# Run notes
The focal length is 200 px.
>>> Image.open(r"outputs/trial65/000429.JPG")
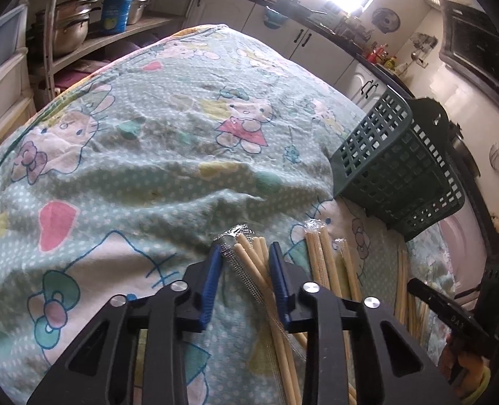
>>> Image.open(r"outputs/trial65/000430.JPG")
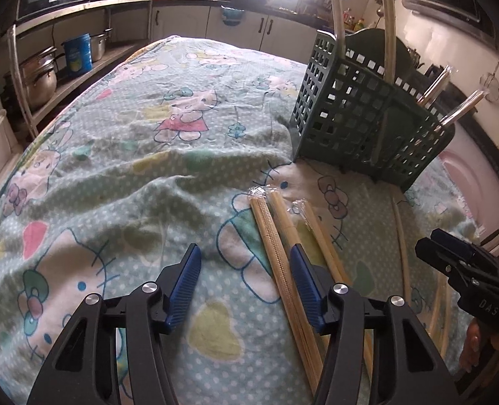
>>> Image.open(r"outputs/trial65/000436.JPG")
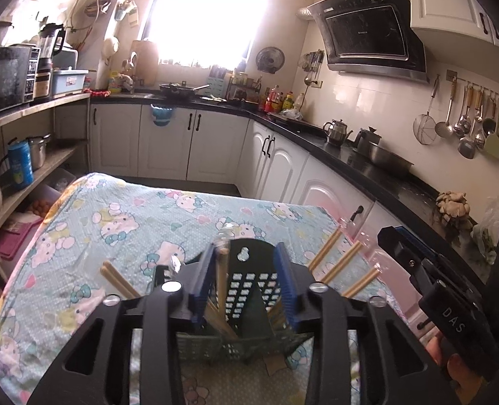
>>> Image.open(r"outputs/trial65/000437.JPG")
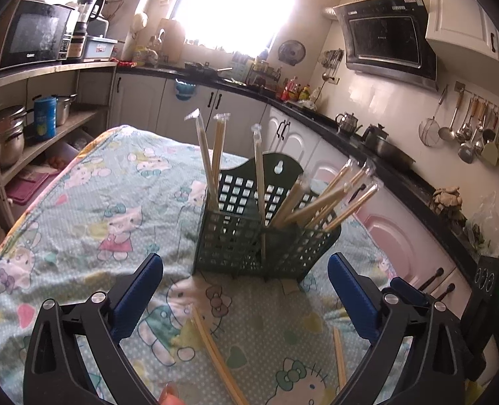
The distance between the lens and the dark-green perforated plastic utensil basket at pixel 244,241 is 0.23 m.
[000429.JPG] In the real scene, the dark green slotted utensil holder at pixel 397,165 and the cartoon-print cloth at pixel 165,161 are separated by 0.20 m, point to point.
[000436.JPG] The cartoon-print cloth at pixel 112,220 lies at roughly 0.36 m from the camera.
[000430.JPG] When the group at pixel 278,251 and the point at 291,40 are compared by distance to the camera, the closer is the group at pixel 278,251.
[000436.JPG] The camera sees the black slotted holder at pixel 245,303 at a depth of 0.23 m.
